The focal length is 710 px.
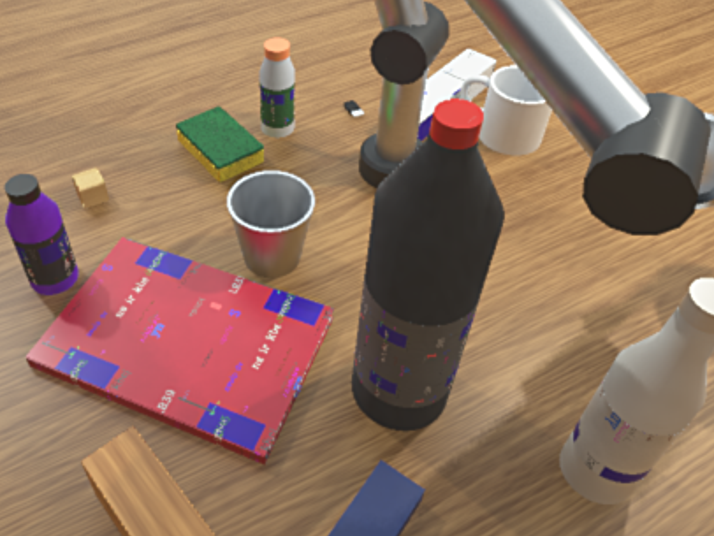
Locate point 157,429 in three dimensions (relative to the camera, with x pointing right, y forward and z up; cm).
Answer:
(-17.5, 61.6, -14.2)

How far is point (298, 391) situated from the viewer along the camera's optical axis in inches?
25.70

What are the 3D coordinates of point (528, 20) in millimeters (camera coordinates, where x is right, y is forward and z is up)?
(113, 473, 164)

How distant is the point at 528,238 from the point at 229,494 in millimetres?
426

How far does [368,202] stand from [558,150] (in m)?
0.262

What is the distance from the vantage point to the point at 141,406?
2.015 ft

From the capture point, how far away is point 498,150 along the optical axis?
89.7 centimetres

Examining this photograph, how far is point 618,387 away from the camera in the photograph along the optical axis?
1.716 ft

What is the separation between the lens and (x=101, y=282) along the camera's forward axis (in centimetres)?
69.7

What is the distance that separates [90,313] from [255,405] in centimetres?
19.2

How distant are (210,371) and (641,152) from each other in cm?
40.3

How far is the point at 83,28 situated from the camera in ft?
3.388

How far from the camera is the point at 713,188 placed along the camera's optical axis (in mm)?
499

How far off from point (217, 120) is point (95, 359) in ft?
1.173

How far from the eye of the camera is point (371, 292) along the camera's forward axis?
0.531 meters

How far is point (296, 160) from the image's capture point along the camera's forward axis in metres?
0.863

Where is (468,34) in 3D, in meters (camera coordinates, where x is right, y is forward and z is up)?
(0.170, 1.081, 0.356)
